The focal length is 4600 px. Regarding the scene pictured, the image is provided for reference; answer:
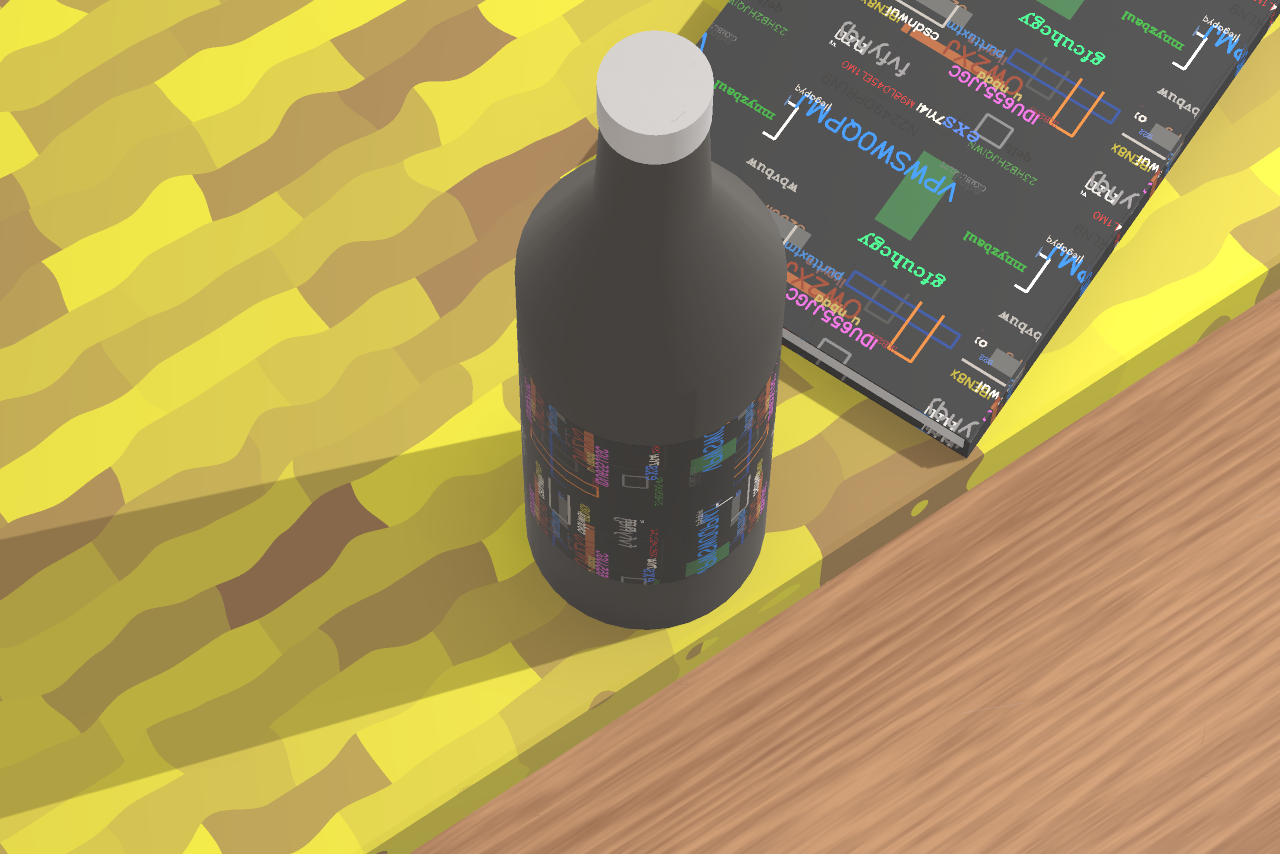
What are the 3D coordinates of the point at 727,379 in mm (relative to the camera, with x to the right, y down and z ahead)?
(24, -13, 1272)

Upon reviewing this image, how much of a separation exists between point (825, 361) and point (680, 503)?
143 millimetres

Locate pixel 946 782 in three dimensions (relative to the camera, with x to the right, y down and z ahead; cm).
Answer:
(15.6, 18.1, 234.7)

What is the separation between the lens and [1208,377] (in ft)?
7.99

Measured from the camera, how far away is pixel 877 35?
1503mm

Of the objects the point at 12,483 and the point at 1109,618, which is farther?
the point at 1109,618

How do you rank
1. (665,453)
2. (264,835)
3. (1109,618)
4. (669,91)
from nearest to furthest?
(669,91) < (665,453) < (264,835) < (1109,618)

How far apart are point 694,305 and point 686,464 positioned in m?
0.08

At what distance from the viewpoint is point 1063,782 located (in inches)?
92.42

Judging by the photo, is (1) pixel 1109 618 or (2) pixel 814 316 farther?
(1) pixel 1109 618

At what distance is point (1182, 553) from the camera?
239.6 cm

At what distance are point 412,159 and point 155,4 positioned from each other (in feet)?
0.34

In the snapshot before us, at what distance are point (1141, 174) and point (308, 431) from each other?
28.1 cm

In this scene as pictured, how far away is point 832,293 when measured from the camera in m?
1.47

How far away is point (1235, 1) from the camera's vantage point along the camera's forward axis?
4.951ft

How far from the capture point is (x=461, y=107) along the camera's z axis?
1508 millimetres

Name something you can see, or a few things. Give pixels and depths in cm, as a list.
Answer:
- bottle (649,354): 125.6 cm

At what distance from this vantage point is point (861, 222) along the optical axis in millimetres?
1477
